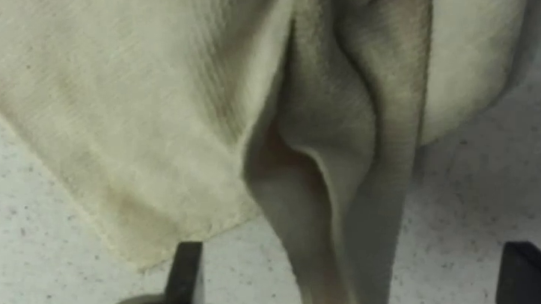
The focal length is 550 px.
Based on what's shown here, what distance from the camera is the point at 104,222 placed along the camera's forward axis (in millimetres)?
205

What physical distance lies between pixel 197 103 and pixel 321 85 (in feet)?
0.118

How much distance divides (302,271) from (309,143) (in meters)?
0.036

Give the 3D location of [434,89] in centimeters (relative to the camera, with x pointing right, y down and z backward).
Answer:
(4.5, -1.7, -15.4)

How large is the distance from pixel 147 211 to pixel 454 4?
0.411 ft

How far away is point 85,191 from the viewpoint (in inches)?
8.03

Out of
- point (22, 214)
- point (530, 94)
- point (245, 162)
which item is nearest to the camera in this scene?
point (245, 162)

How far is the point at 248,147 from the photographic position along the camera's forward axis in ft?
0.471

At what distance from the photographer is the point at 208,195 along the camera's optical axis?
0.643ft

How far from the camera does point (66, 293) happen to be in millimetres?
240

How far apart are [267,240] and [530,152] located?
0.095m

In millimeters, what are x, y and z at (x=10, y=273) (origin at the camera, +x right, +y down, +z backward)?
(-118, 55, -240)

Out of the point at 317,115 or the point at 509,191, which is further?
the point at 509,191

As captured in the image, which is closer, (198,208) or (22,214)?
(198,208)

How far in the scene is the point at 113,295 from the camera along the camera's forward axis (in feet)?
0.776

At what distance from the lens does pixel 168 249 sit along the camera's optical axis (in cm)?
20.7

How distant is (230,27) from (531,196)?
4.49 inches

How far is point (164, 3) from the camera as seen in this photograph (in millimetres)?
137

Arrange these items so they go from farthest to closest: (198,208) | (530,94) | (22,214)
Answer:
(22,214)
(198,208)
(530,94)

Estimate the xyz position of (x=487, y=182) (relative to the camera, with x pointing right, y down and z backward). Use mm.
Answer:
(71, 10, -183)

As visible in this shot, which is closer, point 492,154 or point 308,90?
point 308,90

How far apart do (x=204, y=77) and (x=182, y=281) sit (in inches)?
2.21

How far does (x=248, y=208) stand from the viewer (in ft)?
0.643
